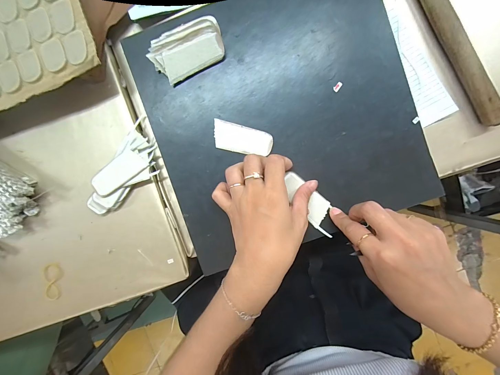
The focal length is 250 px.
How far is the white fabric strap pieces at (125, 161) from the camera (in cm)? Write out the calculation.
Edges: (152, 141), (96, 214)
Real span: about 11.6 cm
Span in pixels = sqrt((152 - 96)^2 + (214 - 141)^2) = 92 px
Depth = focal length * real span / span in pixels = 250 * 11.6 / 92 = 31.5 cm
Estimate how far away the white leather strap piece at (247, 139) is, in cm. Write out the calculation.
Edges: (214, 132), (272, 148)
Real span: about 7.2 cm
Span in pixels = sqrt((272 - 214)^2 + (148 - 132)^2) = 60 px
Depth = focal length * real span / span in pixels = 250 * 7.2 / 60 = 30.0 cm
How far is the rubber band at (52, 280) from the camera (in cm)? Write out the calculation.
Edges: (51, 263), (55, 299)
Real span: about 5.0 cm
Span in pixels = sqrt((55 - 51)^2 + (299 - 263)^2) = 36 px
Depth = focal length * real span / span in pixels = 250 * 5.0 / 36 = 34.7 cm
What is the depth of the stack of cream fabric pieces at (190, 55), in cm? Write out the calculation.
Edges: (154, 66), (220, 30)
Real span: about 8.5 cm
Span in pixels = sqrt((220 - 154)^2 + (66 - 30)^2) = 75 px
Depth = focal length * real span / span in pixels = 250 * 8.5 / 75 = 28.3 cm
